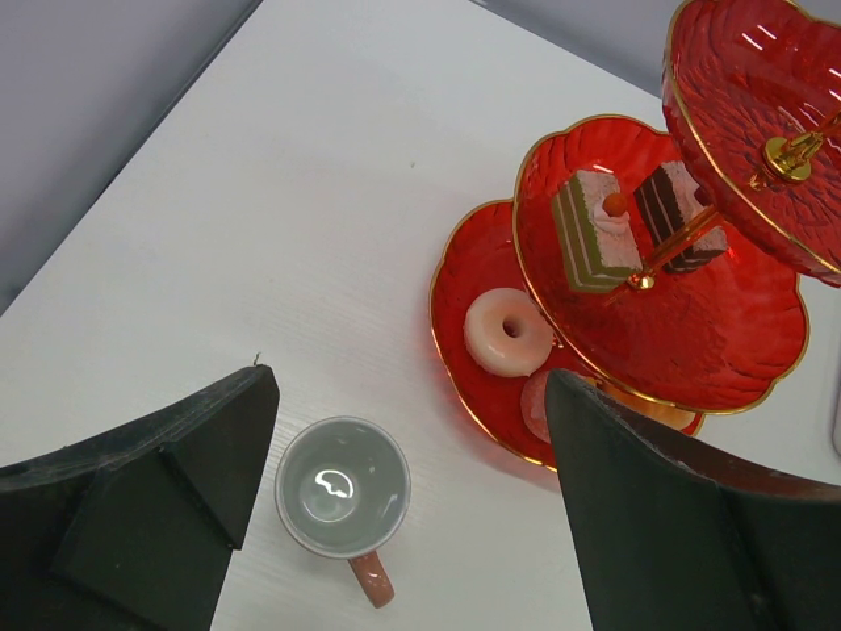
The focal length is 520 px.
Input: how long the green layered cake at column 597, row 239 in real life
(Unit: centimeters)
Output: 7.2 centimetres
Input: the green layered cake at column 597, row 239 broader than 6 centimetres
Output: no
Input: which is deeper the pale doughnut at column 509, row 338 or the green layered cake at column 597, row 239
Output: the pale doughnut
